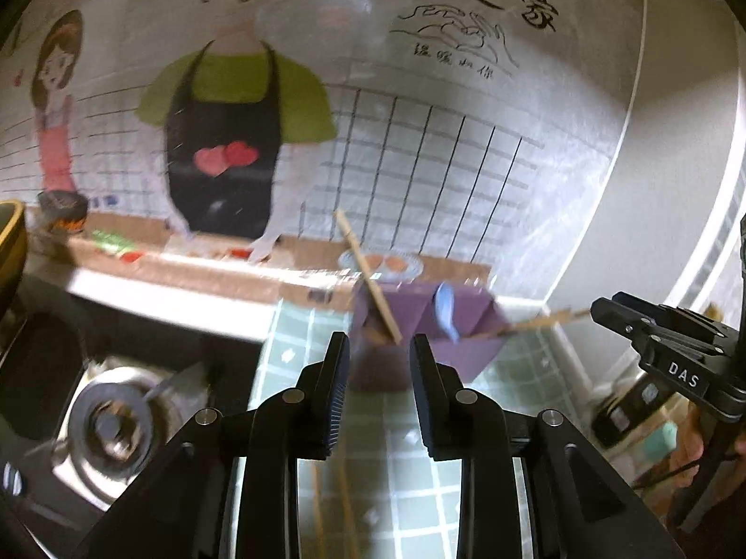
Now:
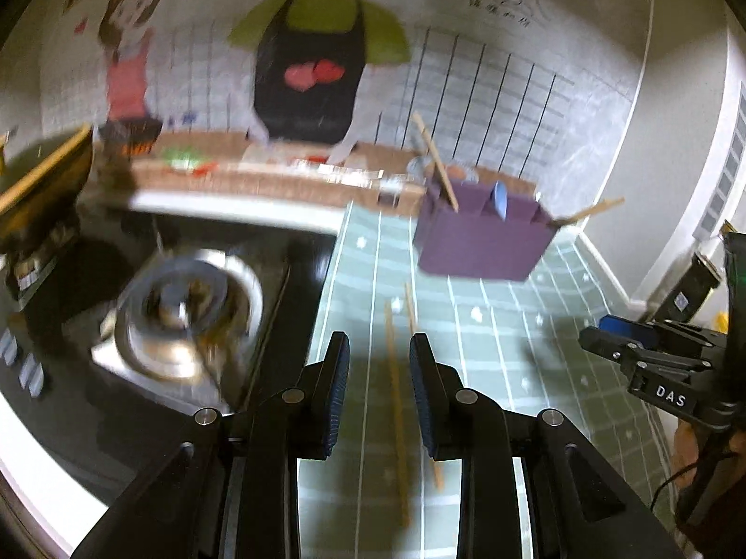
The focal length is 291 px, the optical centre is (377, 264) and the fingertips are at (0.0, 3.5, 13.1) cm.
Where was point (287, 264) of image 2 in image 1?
[210, 387]
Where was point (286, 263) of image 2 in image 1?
[208, 386]
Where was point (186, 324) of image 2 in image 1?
[125, 455]
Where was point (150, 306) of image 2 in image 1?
[90, 432]
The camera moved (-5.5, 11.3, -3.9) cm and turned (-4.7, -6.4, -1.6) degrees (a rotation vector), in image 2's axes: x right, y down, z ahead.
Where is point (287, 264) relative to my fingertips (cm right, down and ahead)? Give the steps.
Same point in image 1: (210, 387)
Lens distortion: too large to triangulate
Depth ≈ 33.9 cm
Right of the camera ≈ -10.8 cm
Down from the camera ≈ -0.1 cm
From the fingertips = (right, down, depth) − fingertips = (-10.8, -0.1, 33.9) − (0.0, 3.5, 13.1) = (-10.8, -3.6, 20.8) cm
Is that point where the fingertips would close? no
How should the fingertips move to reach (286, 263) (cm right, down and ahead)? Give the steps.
Same point in image 1: (208, 386)
Lens distortion: too large to triangulate
Depth ≈ 33.7 cm
Right of the camera ≈ -10.9 cm
Down from the camera ≈ -0.2 cm
From the fingertips = (right, down, depth) − fingertips = (-10.9, -0.2, 33.7) − (0.0, 3.5, 13.1) = (-10.9, -3.7, 20.6) cm
Is that point where the fingertips would close? no
